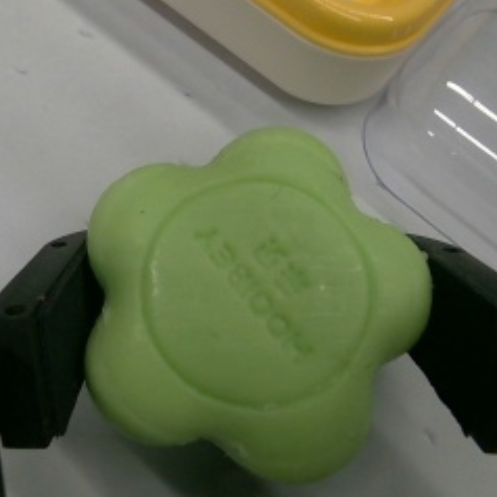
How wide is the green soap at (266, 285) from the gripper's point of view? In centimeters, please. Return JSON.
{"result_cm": 5.5}

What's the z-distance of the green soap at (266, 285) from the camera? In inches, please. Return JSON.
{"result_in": 2.7}

